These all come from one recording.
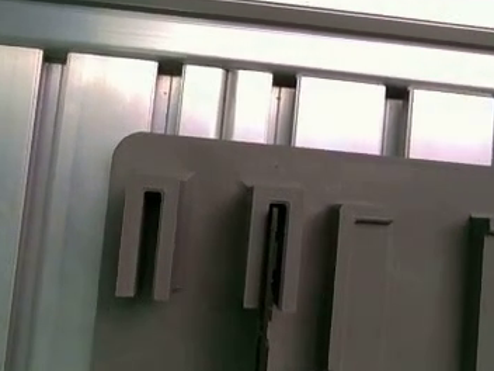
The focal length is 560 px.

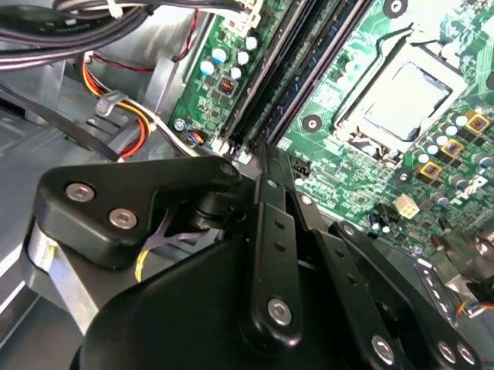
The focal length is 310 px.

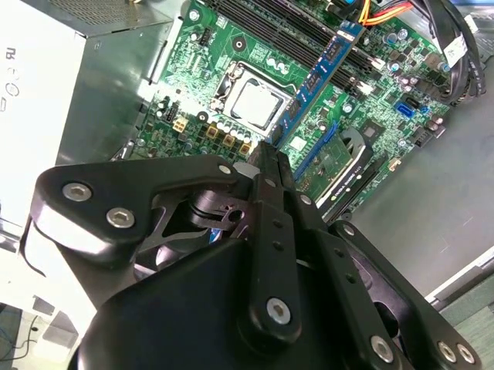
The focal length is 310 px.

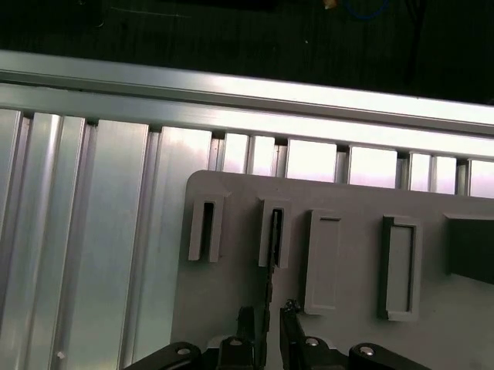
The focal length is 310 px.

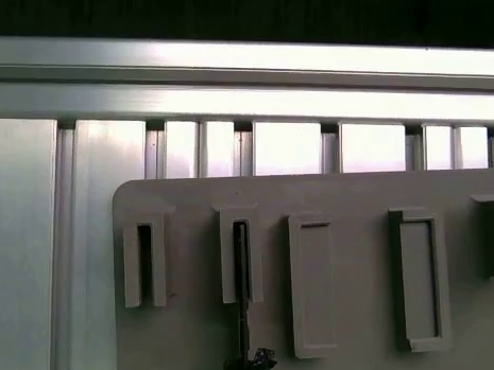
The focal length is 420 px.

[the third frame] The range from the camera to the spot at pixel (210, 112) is 291 millimeters.
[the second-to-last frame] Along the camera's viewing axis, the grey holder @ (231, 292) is 179 millimeters out.
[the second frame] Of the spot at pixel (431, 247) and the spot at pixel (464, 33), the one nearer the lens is the spot at pixel (464, 33).
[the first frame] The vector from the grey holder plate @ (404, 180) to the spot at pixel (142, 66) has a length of 96 millimeters.
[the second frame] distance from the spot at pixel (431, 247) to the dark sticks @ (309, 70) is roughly 173 millimeters
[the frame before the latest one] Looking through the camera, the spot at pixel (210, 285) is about 179 millimeters away.
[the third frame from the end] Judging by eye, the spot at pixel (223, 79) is 273 millimeters from the camera.
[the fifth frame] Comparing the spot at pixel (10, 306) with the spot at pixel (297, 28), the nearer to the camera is the spot at pixel (10, 306).
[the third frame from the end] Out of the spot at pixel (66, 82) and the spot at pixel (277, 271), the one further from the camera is the spot at pixel (66, 82).
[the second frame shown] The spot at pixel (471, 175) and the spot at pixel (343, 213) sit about 88 millimeters from each other.
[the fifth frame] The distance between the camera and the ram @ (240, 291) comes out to 164 millimeters.
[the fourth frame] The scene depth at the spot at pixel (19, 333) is 179 millimeters.
